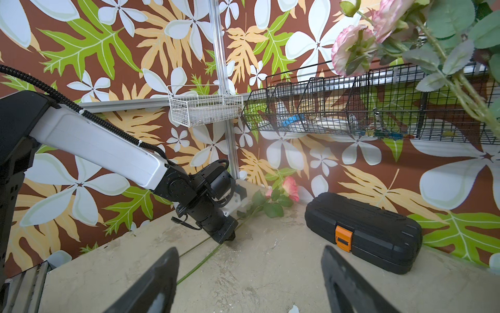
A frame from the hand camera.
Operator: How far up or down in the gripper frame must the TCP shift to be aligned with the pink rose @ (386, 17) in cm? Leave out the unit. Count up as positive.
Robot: +13.1
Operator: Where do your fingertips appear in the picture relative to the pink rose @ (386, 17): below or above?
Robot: below
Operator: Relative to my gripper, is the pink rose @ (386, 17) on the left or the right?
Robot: right
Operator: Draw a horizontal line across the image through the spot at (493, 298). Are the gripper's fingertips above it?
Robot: yes
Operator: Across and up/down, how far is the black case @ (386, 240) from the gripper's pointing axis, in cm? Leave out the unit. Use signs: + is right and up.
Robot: (+29.1, -23.0)
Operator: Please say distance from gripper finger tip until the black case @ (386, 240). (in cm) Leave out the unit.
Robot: 42.2
